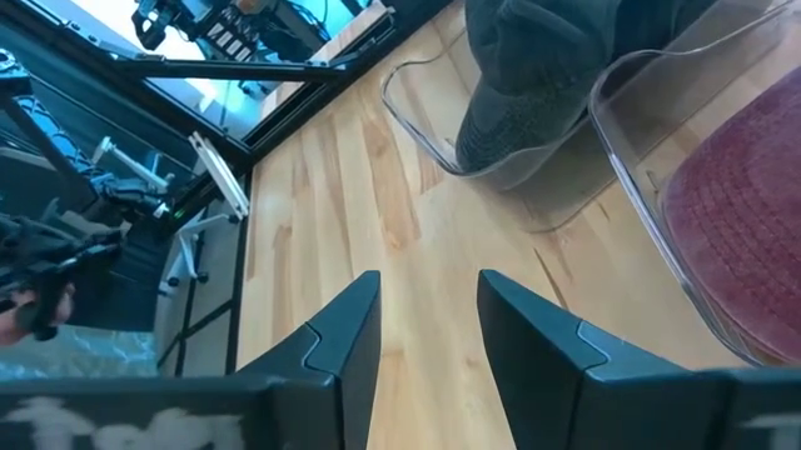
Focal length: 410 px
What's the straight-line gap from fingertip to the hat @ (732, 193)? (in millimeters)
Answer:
175mm.
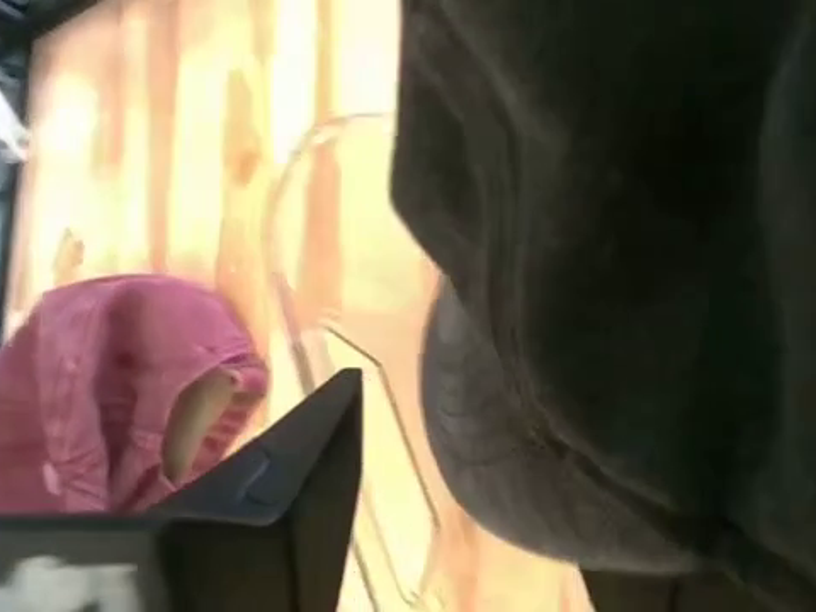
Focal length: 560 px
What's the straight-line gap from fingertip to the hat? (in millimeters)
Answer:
228mm.
